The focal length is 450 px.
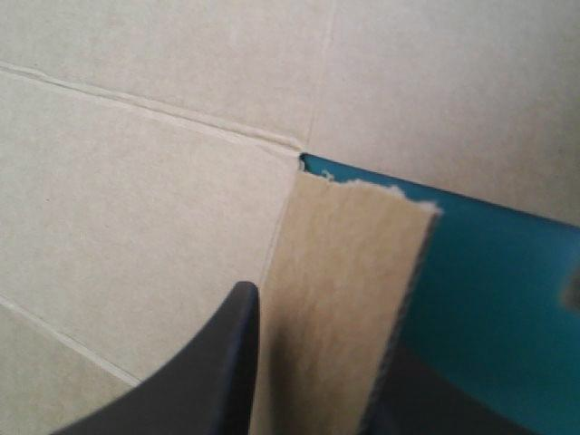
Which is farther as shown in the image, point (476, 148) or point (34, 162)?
point (34, 162)

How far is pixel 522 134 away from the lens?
0.401 ft

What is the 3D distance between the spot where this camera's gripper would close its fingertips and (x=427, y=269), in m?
0.044

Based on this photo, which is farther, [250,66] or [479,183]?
[250,66]

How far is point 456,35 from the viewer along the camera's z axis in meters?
0.128

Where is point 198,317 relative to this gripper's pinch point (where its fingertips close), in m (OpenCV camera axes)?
(-0.037, 0.015, 0.053)

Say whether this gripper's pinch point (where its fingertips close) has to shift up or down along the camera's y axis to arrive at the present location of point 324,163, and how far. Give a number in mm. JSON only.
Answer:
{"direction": "up", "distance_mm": 43}

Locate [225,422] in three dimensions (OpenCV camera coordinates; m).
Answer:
(-0.009, 0.033, 0.066)

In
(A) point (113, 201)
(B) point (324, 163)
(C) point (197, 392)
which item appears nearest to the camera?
(C) point (197, 392)

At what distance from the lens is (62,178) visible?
0.679 feet

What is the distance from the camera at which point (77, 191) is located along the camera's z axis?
203mm

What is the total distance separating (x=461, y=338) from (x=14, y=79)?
0.742 ft

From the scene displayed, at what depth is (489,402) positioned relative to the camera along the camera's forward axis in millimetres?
130

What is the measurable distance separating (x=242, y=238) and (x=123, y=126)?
0.073 m

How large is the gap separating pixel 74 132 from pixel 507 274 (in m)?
0.182

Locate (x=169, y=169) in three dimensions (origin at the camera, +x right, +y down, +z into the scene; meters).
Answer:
(-0.047, -0.011, 0.178)

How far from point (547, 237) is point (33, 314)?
0.732ft

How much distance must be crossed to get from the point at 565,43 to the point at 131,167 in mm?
157

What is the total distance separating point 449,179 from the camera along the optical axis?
131 mm

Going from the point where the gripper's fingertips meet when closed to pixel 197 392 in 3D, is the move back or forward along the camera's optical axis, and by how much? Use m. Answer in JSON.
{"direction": "back", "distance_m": 0.053}

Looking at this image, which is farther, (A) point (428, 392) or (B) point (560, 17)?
(B) point (560, 17)

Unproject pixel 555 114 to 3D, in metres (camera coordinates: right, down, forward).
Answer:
(0.070, -0.021, 0.119)

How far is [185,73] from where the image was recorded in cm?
17.3

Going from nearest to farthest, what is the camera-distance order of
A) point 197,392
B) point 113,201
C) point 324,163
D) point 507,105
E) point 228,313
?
point 197,392, point 228,313, point 507,105, point 324,163, point 113,201

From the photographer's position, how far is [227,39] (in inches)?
6.43

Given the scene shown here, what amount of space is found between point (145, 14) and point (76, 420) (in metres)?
0.183

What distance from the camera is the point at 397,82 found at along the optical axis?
136 millimetres
